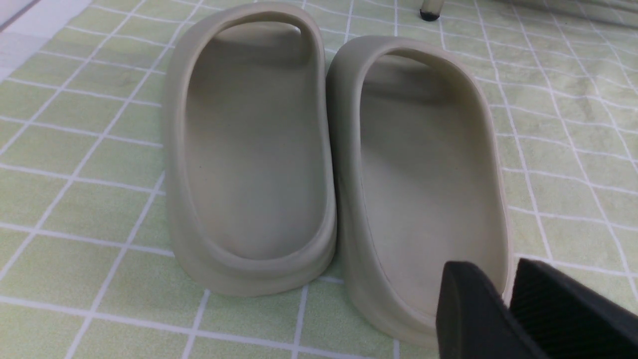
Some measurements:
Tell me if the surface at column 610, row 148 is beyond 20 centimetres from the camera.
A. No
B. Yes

B.

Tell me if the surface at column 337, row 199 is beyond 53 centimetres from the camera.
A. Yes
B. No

B.

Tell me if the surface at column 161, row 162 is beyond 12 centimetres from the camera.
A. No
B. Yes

B.

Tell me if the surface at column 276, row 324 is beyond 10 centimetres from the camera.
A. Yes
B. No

A.

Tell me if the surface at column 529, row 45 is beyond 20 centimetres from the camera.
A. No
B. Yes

B.

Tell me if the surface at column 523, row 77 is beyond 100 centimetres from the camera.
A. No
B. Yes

A.

